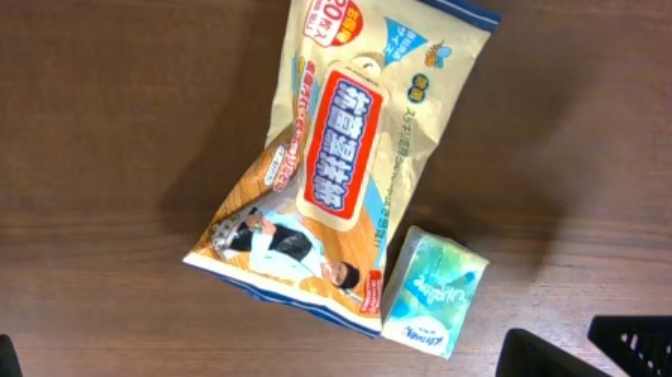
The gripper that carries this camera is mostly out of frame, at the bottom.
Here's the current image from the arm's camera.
**Question:** Would the gripper still be short of the small packet @ (x=436, y=275) after advancing 0.4 metres in the direction it points? Return JSON.
**Answer:** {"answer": false}

**Question:** Tell me how the hand must move, in its own frame, to be at the snack packet @ (x=387, y=38). Measure in m. Return JSON. Count left and up and forward as positive.
**Answer:** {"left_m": -0.077, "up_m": 0.022, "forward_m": 0.243}

**Question:** The small packet @ (x=436, y=275) sideways from the fingers: how far, in m? Return JSON. Positive means left.
**Answer:** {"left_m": -0.113}

